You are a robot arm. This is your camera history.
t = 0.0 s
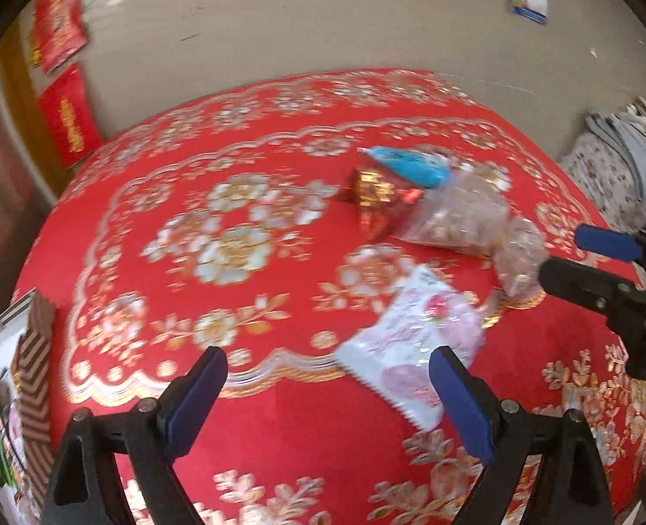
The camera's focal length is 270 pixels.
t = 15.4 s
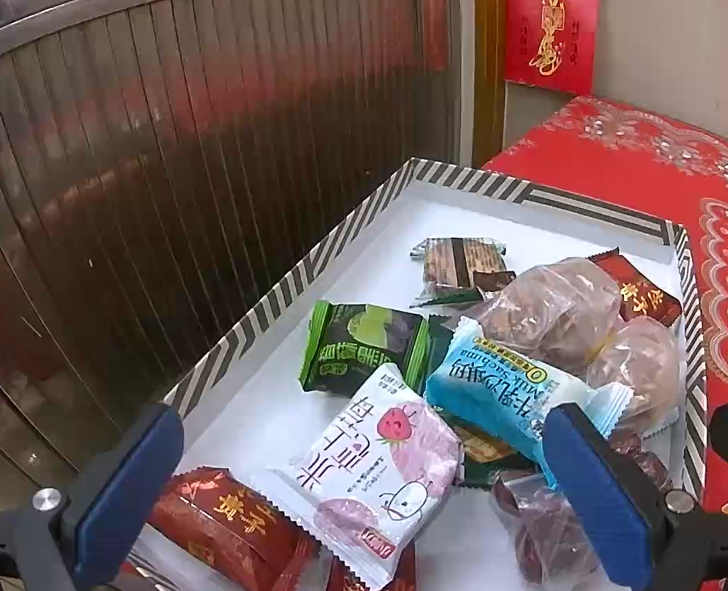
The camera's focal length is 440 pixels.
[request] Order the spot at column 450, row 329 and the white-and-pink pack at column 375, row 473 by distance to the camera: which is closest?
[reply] The white-and-pink pack at column 375, row 473
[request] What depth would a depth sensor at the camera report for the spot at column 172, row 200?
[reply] 39.2cm
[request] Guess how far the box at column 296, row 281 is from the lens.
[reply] 24.0cm
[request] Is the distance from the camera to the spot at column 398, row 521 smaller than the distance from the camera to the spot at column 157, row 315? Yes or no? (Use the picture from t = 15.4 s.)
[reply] Yes
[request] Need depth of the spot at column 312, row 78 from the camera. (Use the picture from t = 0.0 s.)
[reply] 45.8cm
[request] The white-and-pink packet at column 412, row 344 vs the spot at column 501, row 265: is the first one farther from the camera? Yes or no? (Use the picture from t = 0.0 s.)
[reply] No
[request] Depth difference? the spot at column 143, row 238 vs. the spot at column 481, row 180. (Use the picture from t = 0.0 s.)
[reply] 3.2cm
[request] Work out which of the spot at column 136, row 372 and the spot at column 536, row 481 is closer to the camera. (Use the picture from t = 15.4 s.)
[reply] The spot at column 536, row 481
